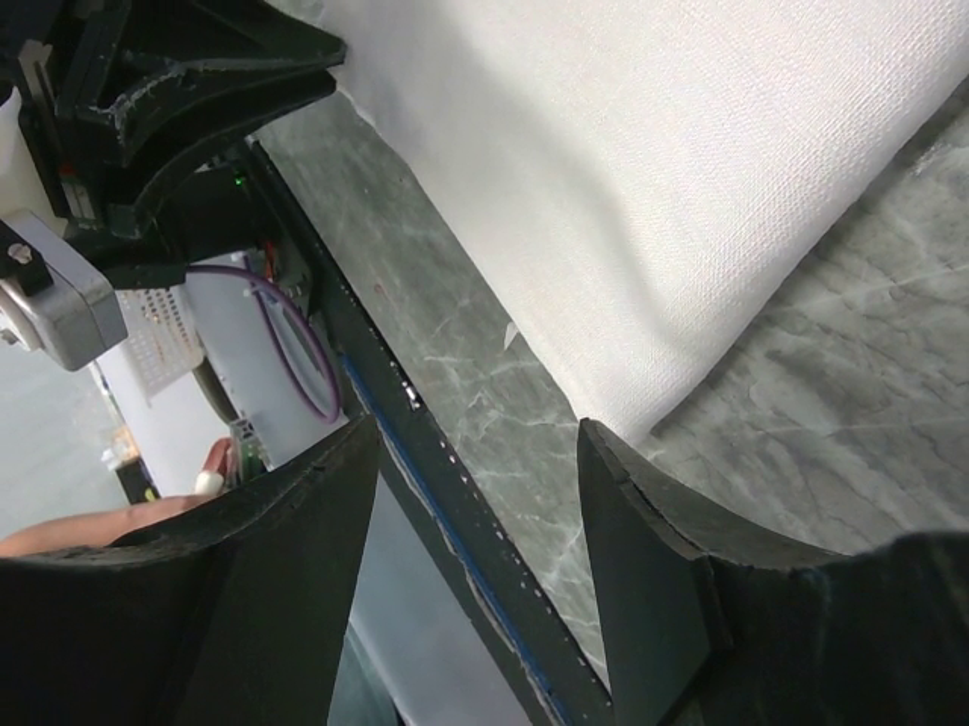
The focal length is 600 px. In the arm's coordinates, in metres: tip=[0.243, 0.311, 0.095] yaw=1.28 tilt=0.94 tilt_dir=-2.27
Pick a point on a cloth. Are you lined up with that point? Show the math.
Cloth: pixel (633, 162)
Where the gripper would land if it went straight down: (654, 347)
Offset right in the image ≈ -0.022 m
Offset up in the image ≈ 0.051 m
Image right, in the arm's axes = (cos(yaw), sin(yaw)) = (cos(1.28), sin(1.28)) = (0.287, 0.958)
Image up, in the arm's axes = (-sin(yaw), cos(yaw)) = (-0.958, 0.287)
Move = offset right × image right + offset up × image up = -0.022 × (0.287, 0.958) + 0.051 × (-0.958, 0.287) = (-0.055, -0.006) m
Goal = tip + move = (0.243, 0.311) + (-0.055, -0.006) = (0.188, 0.305) m
Length of the move = √((-0.055)² + (-0.006)²) = 0.055 m
Lined up (within 0.02 m)? 0.055 ≥ 0.02, so no
